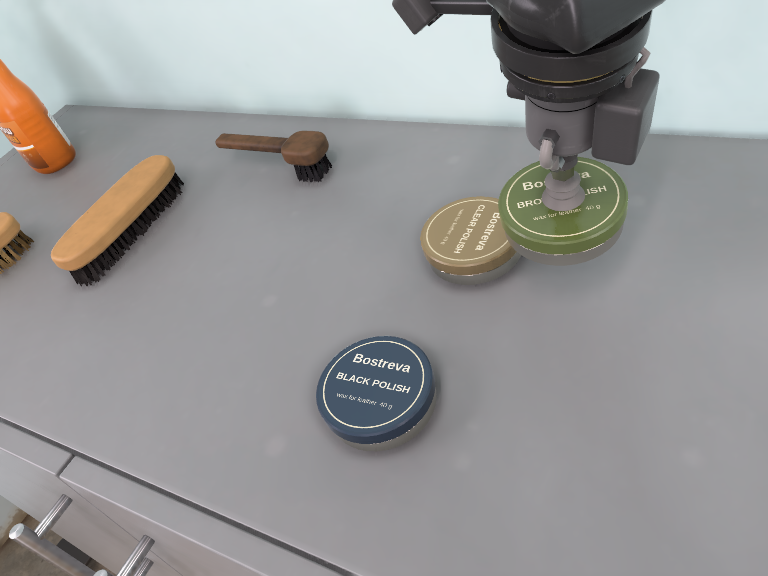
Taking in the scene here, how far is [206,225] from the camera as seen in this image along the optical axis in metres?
0.608

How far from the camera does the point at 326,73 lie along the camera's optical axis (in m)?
0.646

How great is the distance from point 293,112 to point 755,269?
1.563ft

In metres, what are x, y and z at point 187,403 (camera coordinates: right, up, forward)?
(-0.138, -0.081, 0.464)

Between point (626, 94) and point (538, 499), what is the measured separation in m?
0.210

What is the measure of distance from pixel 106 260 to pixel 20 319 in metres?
0.089

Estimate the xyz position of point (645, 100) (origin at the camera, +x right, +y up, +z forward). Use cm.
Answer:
(12.1, 8.7, 30.4)

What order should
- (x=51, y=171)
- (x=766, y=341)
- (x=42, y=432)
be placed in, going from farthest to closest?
(x=51, y=171)
(x=42, y=432)
(x=766, y=341)

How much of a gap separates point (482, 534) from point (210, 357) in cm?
24.3

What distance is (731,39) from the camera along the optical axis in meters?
0.457

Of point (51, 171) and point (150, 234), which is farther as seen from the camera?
point (51, 171)

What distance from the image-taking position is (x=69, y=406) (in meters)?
0.493

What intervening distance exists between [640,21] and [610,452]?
8.60 inches

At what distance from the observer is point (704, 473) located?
339mm

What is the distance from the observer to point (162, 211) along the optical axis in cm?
64.2

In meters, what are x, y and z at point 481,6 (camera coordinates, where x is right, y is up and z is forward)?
(0.048, 0.137, 0.321)

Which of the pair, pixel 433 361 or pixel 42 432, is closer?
pixel 433 361

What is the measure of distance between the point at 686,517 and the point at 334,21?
0.486 metres

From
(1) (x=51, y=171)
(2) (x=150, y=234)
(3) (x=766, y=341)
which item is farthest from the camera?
(1) (x=51, y=171)

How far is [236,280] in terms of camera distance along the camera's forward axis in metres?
0.543

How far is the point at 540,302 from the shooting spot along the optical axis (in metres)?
0.444

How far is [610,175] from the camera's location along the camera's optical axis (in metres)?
0.391

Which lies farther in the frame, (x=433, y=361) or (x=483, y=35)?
(x=483, y=35)
